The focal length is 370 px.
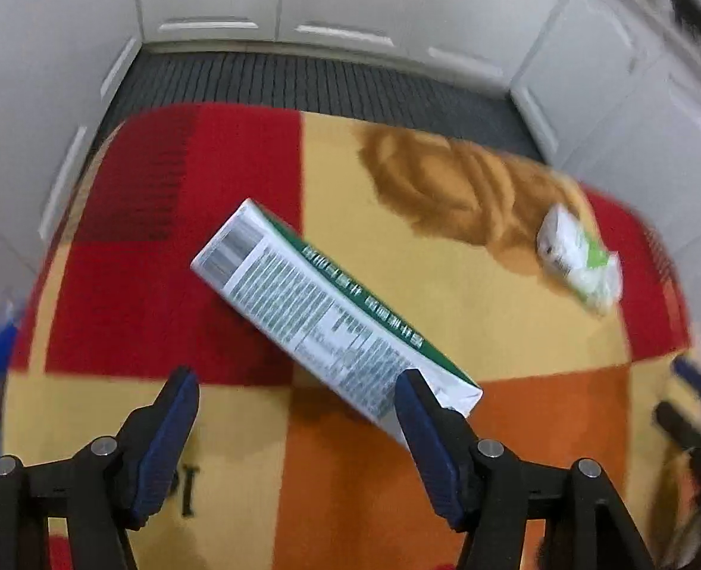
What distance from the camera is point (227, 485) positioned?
0.426 ft

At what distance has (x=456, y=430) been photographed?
8.7cm

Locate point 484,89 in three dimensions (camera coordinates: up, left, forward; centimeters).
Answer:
(76.8, -56.0, 125.0)

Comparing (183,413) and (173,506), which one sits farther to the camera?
(173,506)

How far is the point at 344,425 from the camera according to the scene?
0.152 metres

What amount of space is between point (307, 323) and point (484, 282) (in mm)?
120

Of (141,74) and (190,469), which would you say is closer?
(190,469)

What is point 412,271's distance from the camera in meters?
0.191

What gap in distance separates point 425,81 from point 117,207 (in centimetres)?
128.6

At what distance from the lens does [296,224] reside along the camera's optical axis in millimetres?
186

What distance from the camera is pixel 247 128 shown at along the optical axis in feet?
0.677

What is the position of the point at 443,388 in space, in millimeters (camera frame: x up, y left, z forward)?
(-36, -34, 125)

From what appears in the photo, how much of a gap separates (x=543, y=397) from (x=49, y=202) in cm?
78.5

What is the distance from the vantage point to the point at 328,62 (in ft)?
3.577

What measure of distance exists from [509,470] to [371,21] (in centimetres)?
129.0

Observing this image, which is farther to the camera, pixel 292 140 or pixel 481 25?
pixel 481 25

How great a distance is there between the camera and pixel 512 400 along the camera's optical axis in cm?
17.4

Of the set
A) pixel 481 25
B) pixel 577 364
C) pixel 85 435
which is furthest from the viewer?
pixel 481 25

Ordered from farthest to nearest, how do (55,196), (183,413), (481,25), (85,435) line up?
(481,25)
(55,196)
(85,435)
(183,413)

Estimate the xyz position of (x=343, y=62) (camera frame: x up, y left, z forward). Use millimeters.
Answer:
(769, 0, 1109)

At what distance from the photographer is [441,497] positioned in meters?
0.075

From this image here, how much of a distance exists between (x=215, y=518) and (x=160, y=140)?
0.680 feet

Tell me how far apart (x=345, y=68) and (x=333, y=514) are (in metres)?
1.274
